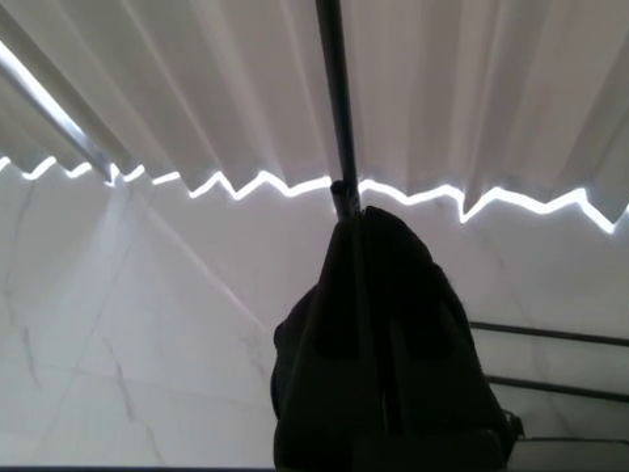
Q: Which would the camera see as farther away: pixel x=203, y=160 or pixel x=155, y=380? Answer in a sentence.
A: The more distant is pixel x=203, y=160.
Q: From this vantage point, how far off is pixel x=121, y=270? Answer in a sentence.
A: I'd estimate 1.44 meters.
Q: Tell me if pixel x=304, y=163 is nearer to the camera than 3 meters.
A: Yes.
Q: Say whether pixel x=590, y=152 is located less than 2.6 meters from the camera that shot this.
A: Yes.
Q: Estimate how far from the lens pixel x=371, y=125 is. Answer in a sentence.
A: It's roughly 1.19 meters from the lens.
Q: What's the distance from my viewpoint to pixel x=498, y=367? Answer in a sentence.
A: I'd say 1.10 meters.
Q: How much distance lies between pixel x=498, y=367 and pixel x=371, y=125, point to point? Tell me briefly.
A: About 0.74 meters apart.
